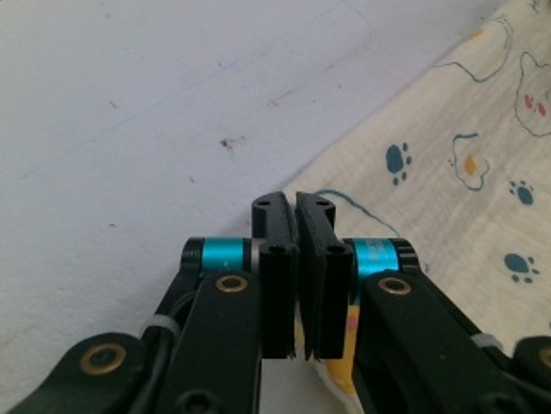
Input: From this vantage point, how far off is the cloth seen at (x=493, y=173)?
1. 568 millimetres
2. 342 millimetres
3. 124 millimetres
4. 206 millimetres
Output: 4.
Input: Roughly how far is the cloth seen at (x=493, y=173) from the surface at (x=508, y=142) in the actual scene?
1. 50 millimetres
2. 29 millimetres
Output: 2.
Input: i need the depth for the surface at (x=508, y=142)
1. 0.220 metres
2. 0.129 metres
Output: 1.
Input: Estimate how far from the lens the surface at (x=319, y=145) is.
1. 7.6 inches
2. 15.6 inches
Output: 1.
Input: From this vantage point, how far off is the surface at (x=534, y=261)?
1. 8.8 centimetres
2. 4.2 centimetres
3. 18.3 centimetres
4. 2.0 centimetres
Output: 3.
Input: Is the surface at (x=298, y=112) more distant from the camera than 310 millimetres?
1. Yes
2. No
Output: 2.
